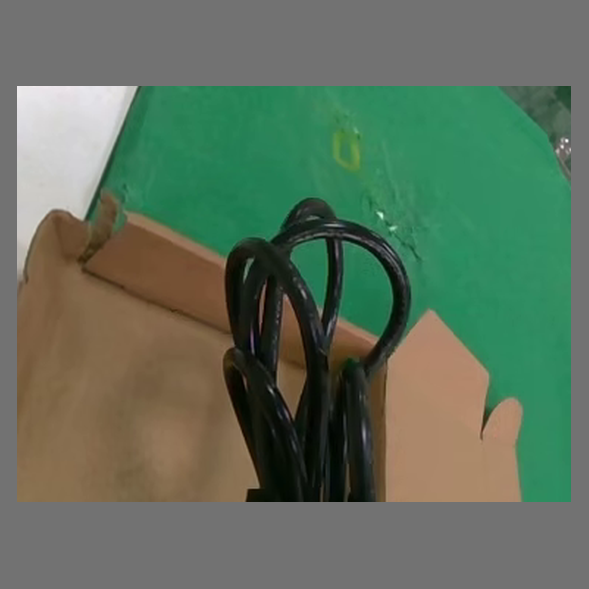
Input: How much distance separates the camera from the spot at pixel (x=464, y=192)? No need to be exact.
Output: 24 inches
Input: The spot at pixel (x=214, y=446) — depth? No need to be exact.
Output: 12 inches
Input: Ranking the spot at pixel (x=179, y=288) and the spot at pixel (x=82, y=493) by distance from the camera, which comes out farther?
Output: the spot at pixel (x=179, y=288)
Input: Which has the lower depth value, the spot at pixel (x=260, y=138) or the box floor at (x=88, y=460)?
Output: the box floor at (x=88, y=460)
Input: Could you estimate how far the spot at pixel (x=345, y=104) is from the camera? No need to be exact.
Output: 21 inches
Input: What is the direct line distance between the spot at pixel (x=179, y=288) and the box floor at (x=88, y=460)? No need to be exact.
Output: 4 inches
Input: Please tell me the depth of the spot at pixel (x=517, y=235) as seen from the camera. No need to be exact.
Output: 26 inches
